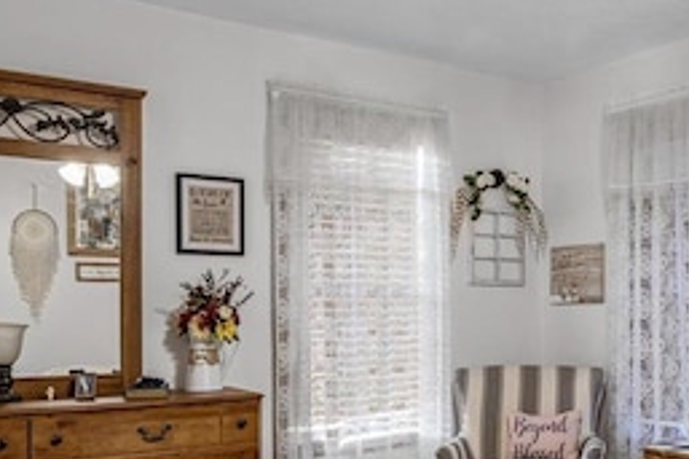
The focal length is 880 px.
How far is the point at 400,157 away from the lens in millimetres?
4635

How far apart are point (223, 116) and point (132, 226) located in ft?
2.23

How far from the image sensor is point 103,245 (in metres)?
3.96

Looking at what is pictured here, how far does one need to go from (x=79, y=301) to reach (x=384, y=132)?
1.66m

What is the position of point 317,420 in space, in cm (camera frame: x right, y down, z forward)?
(-12, 92, 428)

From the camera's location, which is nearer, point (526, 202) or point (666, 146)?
point (666, 146)

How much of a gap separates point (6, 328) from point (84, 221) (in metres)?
0.55

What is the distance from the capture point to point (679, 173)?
404 centimetres

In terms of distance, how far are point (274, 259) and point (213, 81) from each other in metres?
0.83

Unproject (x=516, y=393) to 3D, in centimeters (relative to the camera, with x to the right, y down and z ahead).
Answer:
(87, 83, 435)

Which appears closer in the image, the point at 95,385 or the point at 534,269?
the point at 95,385

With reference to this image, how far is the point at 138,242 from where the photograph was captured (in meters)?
4.01

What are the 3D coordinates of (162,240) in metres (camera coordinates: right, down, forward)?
(-0.76, 0.07, 4.10)

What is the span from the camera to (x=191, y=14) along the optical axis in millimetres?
4261

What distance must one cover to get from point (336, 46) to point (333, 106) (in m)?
0.31

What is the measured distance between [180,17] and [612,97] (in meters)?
2.12

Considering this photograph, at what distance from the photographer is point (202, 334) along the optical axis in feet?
12.8

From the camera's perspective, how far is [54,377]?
3797 millimetres

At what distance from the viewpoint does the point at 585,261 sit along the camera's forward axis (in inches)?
183

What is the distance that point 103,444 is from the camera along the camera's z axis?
340 cm
